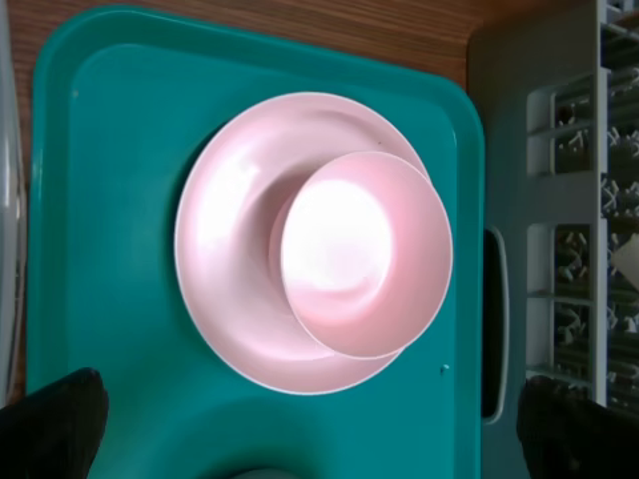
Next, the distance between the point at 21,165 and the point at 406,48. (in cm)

26.7

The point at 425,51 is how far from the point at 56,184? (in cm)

27.5

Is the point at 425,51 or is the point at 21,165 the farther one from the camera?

point at 425,51

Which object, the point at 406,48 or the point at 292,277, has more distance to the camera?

point at 406,48

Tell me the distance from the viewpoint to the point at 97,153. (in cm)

22.8

